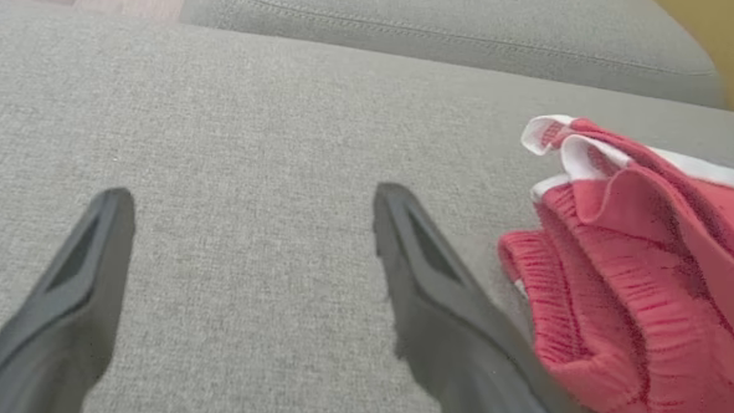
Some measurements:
what's the real distance the point at (x=456, y=324) to the point at (x=293, y=350)
Tell me briefly.
Somewhere around 0.139 metres.
The point at (x=456, y=324) and the point at (x=614, y=280): which one is nearer to the camera? Tell me briefly.
The point at (x=456, y=324) is nearer the lens.
If I'm looking through this camera, how far away is the point at (x=709, y=86)? Tell me briefly.
It's about 0.686 metres away.
Of the point at (x=293, y=350) and the point at (x=470, y=171), which one is farther from the camera? Tell me briefly.
The point at (x=470, y=171), I'd say.
depth from camera for the point at (x=68, y=205)
Tell me briefly.
Looks like 0.227 metres.
